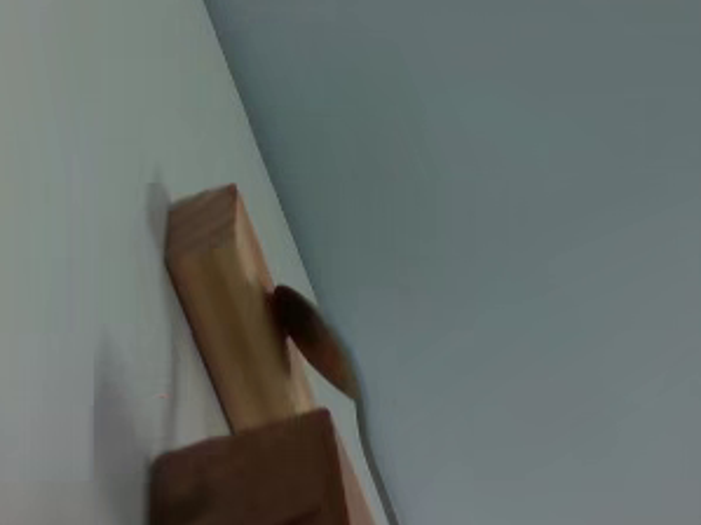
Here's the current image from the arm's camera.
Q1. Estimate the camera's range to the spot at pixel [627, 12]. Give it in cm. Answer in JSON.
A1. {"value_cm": 50.4}

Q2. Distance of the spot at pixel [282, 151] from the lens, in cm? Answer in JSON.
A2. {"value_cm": 52.3}

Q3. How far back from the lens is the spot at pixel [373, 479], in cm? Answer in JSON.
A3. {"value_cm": 57.7}

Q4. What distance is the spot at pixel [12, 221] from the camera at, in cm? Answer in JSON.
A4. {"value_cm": 18.6}

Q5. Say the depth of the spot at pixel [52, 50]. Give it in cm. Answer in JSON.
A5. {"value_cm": 23.9}

